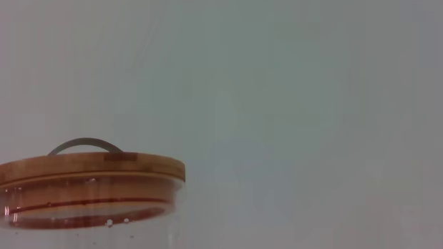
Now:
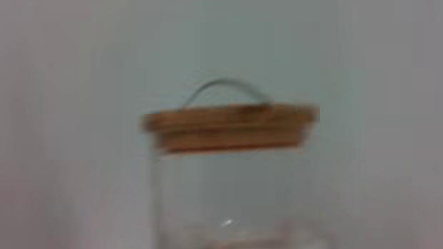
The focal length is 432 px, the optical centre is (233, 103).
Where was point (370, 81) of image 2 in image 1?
[249, 139]
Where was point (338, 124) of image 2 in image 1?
[221, 182]
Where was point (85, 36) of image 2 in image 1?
out of view
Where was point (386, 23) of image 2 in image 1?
[261, 85]
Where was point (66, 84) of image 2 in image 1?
out of view
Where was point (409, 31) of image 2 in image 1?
[280, 92]
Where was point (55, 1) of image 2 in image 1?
out of view
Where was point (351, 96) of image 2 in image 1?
[232, 154]
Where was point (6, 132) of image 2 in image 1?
out of view
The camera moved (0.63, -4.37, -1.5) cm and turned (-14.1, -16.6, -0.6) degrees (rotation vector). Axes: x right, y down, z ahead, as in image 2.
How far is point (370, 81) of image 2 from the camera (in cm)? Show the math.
Match in image 1: (249, 139)
Lens distortion: small
With the camera's turn undone = (249, 139) rotated by (14.1, 16.6, 0.6) degrees = (381, 31)
Shift in y = 31 - 81 = -50 px
Pixels from centre = 31 - 103 = -72 px
Depth = (focal length * move down - pixels from centre * move ahead) / shift = (432 * (-4.37) - (-72) * (-1.5)) / (-50) = (-1887.84 - 108) / (-50) = -1995.84 / (-50) = 39.9 cm
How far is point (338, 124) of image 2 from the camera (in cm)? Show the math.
Match in image 1: (221, 182)
Lens distortion: small
With the camera's turn undone = (221, 182) rotated by (14.1, 16.6, 0.6) degrees = (348, 75)
Shift in y = 75 - 124 = -49 px
Pixels from centre = 75 - 103 = -28 px
Depth = (focal length * move down - pixels from centre * move ahead) / shift = (432 * (-4.37) - (-28) * (-1.5)) / (-49) = (-1887.84 - 42) / (-49) = -1929.84 / (-49) = 39.4 cm
